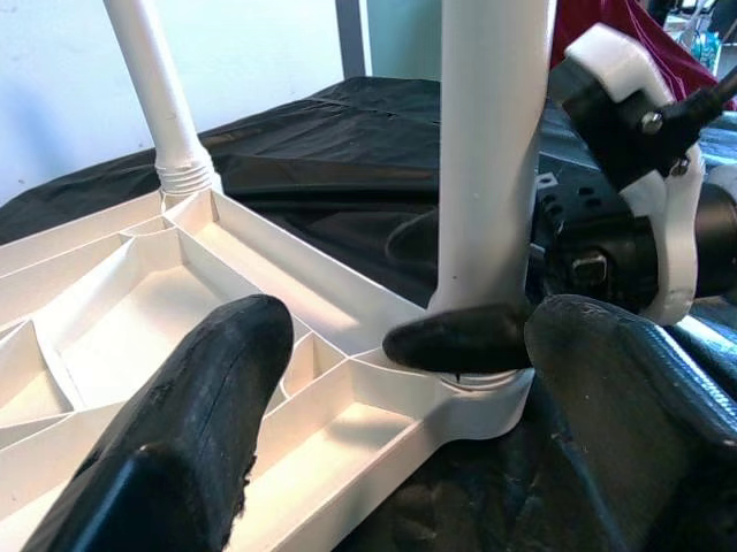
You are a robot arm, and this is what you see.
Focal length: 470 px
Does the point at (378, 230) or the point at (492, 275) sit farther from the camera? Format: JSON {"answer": "point at (378, 230)"}
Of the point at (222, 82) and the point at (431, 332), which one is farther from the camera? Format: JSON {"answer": "point at (222, 82)"}
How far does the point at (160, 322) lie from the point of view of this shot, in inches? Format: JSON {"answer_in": 11.1}
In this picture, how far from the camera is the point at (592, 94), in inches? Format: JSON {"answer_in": 5.6}
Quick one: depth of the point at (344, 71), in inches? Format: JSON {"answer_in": 32.4}
